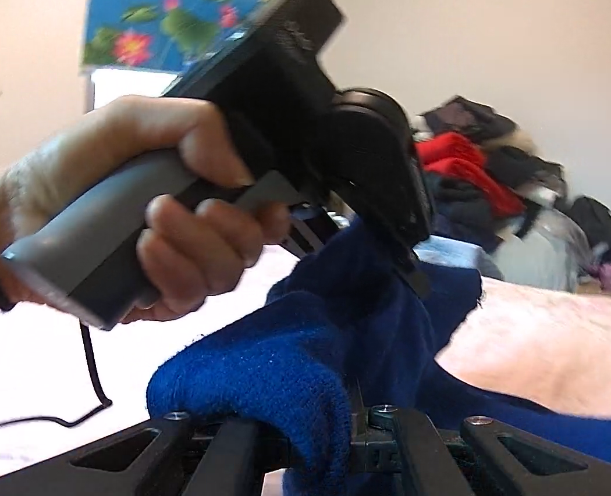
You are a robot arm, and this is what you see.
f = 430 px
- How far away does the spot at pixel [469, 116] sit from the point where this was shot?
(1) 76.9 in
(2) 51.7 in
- 1
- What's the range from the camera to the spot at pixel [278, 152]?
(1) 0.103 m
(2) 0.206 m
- 2
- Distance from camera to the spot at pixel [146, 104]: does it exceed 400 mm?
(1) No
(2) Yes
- 1
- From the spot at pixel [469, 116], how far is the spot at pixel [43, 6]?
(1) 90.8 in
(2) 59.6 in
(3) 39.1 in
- 1
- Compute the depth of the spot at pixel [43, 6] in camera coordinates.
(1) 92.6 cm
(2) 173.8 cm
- 2
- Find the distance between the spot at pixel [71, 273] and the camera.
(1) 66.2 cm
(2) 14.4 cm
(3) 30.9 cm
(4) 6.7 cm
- 2
